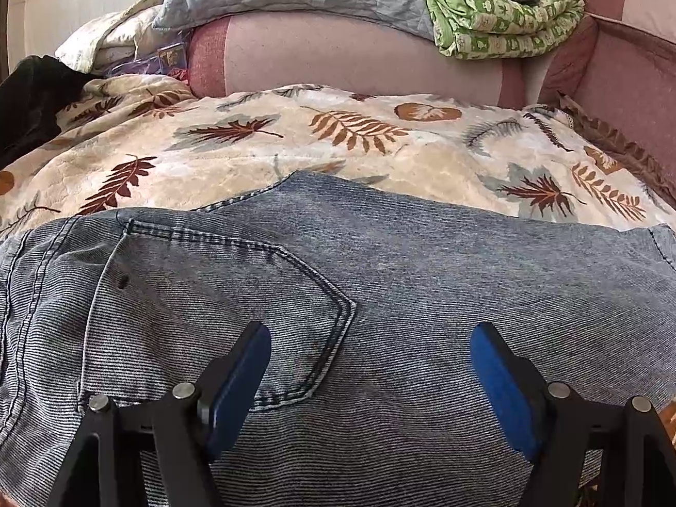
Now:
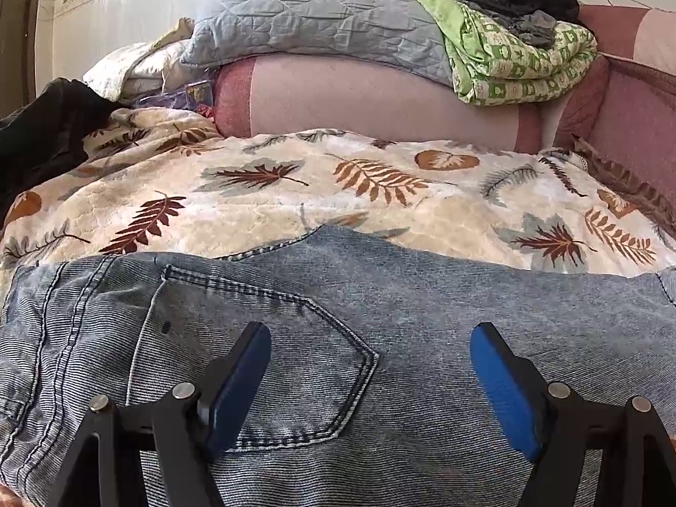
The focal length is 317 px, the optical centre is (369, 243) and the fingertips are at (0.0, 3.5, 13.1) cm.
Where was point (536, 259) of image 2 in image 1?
[524, 207]
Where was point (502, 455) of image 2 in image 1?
[497, 415]
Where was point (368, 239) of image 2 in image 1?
[344, 183]
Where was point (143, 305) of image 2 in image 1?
[103, 262]
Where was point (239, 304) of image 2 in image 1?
[205, 255]
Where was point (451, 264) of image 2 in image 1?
[434, 209]
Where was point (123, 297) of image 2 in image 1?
[83, 256]
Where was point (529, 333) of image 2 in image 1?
[520, 281]
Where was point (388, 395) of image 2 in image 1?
[367, 348]
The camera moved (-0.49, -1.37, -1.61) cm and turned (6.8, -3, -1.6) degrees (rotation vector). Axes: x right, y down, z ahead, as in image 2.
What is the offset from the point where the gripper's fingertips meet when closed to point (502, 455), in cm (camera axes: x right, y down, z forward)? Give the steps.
In image 1: (497, 415)
Lens distortion: too large to triangulate
Estimated depth ≈ 12.1 cm
Right of the camera ≈ 6.6 cm
Down from the camera ≈ 10.5 cm
From the fingertips = (right, down, depth) − fingertips = (6.6, 10.5, 12.1) − (0.0, 3.5, 13.1) = (6.6, 7.0, -1.0) cm
Between the fingers? no
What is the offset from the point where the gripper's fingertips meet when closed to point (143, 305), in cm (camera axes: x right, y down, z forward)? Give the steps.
In image 1: (103, 262)
Lens distortion: too large to triangulate
Estimated depth ≈ 13.8 cm
Right of the camera ≈ -12.2 cm
Down from the camera ≈ 3.4 cm
From the fingertips = (right, down, depth) − fingertips = (-12.2, 3.4, 13.8) − (0.0, 3.5, 13.1) = (-12.2, -0.1, 0.7) cm
Between the fingers? no
